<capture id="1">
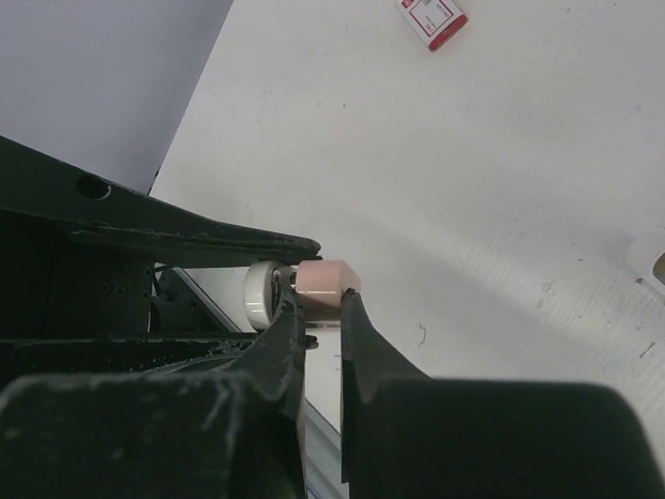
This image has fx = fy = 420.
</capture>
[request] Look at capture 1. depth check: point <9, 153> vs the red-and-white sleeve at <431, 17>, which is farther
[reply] red-and-white sleeve at <431, 17>
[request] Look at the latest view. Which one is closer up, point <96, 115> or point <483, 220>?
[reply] point <483, 220>
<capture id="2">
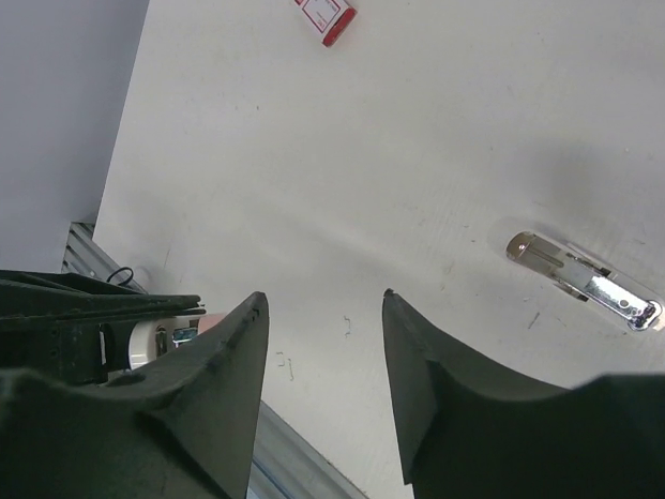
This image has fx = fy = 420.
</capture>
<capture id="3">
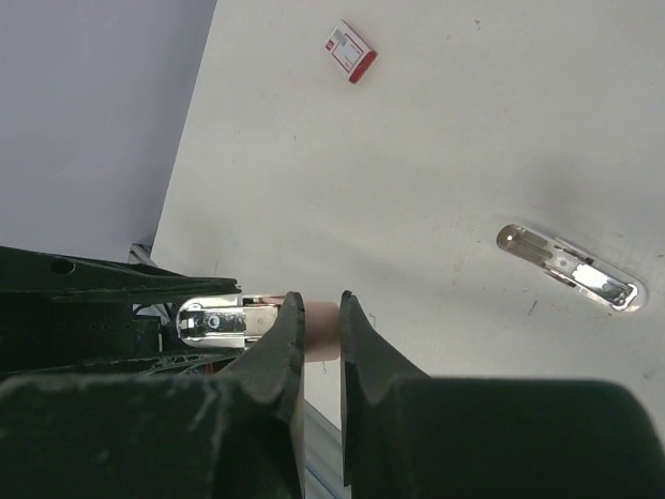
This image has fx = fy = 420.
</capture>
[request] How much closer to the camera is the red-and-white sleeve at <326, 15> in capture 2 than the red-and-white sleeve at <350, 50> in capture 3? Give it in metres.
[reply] 0.074
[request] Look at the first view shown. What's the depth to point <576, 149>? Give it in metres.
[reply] 0.299
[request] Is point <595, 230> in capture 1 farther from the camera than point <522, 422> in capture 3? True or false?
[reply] true
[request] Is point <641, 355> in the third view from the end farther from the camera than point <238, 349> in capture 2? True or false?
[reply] true
